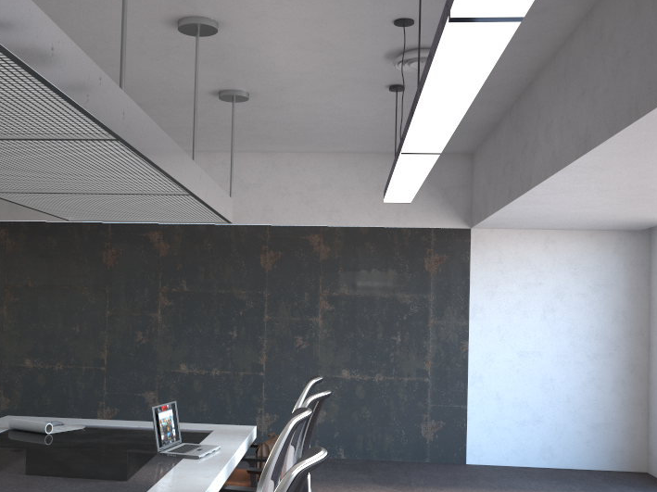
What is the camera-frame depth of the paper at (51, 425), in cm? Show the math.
Edge pixels: (8, 422), (83, 429)
Physical size across the line of sight ≈ 51.8 cm
Apparent size = √((83 − 8)² + (429 − 422)²) = 75 px
Focal length ≈ 820 px
Distance from the camera = focal length × physical size ÷ apparent size = 820 × 51.8 ÷ 75 = 566.3 cm
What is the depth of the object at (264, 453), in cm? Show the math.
Edge pixels: (277, 434), (260, 469)
Physical size across the line of sight ≈ 26.8 cm
Apparent size = √((277 − 260)² + (469 − 434)²) = 39 px
Distance from the camera = focal length × physical size ÷ apparent size = 820 × 26.8 ÷ 39 = 563.5 cm
